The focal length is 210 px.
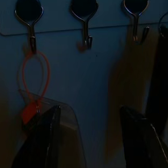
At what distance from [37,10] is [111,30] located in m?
0.06

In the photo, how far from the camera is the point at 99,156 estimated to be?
20.5 cm

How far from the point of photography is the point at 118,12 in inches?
6.57

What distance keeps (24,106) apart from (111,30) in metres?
0.10

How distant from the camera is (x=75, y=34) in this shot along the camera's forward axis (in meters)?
0.17

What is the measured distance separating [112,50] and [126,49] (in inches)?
0.45

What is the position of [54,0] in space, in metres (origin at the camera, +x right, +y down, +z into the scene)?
(-0.022, -0.061, 0.156)

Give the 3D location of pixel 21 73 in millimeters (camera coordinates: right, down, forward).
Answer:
(-51, -8, 169)

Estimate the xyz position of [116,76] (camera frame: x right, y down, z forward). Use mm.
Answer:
(28, -7, 185)

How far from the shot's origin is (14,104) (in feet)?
0.58

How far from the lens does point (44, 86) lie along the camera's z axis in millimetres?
177

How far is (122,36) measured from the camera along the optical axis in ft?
0.57

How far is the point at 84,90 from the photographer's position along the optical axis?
18.5 cm

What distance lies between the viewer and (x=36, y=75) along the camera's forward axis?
0.565 feet

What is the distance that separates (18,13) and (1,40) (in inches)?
0.97

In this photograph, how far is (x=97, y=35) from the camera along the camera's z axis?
0.17 metres

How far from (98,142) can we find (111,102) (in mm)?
41

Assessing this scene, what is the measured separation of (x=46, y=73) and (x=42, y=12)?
0.154ft
